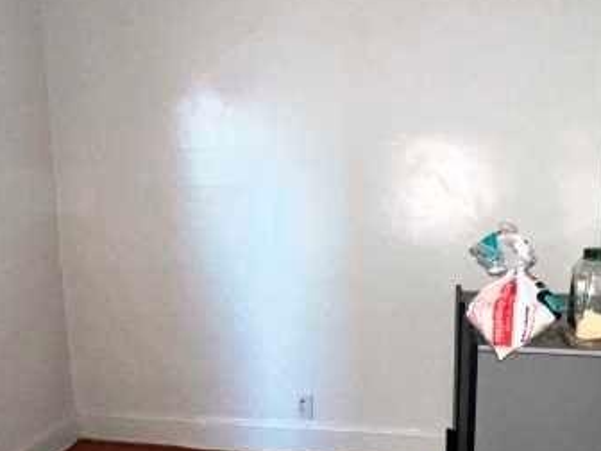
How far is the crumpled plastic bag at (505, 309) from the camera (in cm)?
108.2
